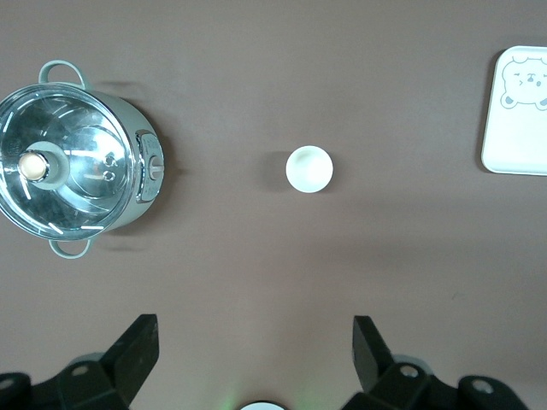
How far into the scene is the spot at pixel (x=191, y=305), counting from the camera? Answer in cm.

Estimated at 68.0cm.

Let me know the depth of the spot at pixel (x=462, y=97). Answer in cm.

It's 59.8cm away.

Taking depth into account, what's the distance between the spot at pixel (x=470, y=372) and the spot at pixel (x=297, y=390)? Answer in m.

About 0.363m apart.

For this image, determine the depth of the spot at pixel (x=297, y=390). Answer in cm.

Maybe 70.5cm.

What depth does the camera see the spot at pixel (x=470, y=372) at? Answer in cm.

Looks like 68.6cm.

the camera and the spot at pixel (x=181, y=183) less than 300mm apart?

Nope

